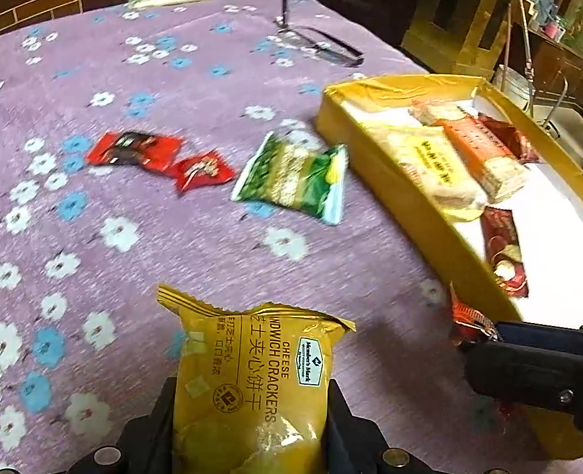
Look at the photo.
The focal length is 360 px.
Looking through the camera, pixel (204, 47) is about 379 mm away.
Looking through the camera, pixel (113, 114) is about 277 mm away.
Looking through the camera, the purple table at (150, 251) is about 197 mm away.
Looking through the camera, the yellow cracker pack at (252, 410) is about 88 mm away.
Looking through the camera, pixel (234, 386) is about 91 mm away.
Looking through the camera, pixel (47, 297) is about 166 mm away.
